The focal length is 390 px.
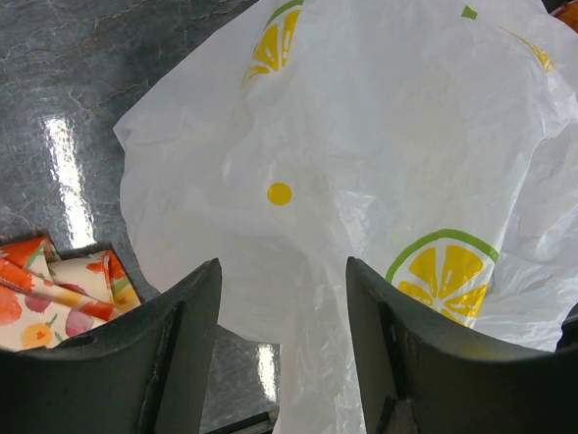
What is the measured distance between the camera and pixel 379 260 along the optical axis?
7.17 inches

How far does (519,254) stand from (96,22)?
1.154 feet

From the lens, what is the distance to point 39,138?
9.68 inches

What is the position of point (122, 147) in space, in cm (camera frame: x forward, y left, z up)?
(26.7, 11.6, 4.8)

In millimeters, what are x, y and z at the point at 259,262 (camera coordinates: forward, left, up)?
(174, 13, -21)

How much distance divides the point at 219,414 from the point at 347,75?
0.331 meters

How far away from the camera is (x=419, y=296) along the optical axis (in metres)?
0.175

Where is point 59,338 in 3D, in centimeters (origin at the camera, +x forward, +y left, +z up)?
(26.0, 15.7, -8.3)

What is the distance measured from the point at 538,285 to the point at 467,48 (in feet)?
0.726

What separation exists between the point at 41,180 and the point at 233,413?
0.273m

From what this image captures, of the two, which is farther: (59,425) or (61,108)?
(61,108)

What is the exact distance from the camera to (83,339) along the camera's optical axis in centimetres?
7.6

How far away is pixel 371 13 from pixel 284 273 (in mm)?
136

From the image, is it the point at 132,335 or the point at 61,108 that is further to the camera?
the point at 61,108

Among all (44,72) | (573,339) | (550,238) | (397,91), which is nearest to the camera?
(397,91)

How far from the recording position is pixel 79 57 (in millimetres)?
242

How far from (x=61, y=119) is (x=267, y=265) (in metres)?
0.179

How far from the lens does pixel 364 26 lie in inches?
7.57

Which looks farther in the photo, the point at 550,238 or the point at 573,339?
the point at 573,339

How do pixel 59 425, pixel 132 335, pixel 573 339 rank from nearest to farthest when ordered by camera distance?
pixel 59 425
pixel 132 335
pixel 573 339

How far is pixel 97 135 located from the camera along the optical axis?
0.259 meters

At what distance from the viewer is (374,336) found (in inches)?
4.11

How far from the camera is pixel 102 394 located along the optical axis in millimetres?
55
